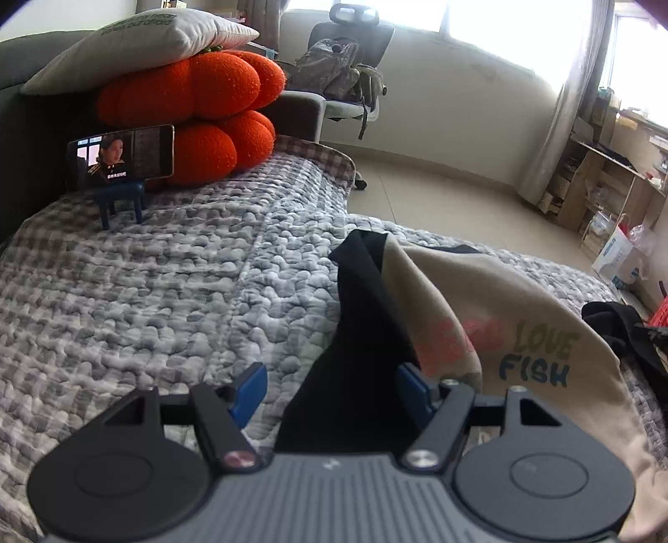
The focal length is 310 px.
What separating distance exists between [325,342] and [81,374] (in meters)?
0.198

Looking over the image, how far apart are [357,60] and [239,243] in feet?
4.951

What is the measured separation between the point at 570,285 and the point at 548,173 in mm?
2135

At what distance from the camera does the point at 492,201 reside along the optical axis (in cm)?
192.4

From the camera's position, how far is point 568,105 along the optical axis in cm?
145.5

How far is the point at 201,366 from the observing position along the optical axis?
207 mm

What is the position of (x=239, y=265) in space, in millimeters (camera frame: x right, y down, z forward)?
(-92, -30, 305)

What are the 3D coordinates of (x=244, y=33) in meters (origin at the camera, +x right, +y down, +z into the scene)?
(-0.186, -0.560, 0.475)

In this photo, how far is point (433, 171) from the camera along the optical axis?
6.993 feet

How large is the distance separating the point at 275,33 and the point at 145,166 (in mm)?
1820

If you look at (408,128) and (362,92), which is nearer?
(362,92)

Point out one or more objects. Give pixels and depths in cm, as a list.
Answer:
- office chair (380,43): 121.8 cm
- phone (120,157): 31.3 cm

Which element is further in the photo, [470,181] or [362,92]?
[470,181]

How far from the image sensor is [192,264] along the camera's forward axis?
0.978ft

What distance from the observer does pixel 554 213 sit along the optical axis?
1.914 meters

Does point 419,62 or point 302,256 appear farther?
point 419,62

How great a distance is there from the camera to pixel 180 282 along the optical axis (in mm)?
275

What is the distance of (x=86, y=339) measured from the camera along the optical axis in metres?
0.207
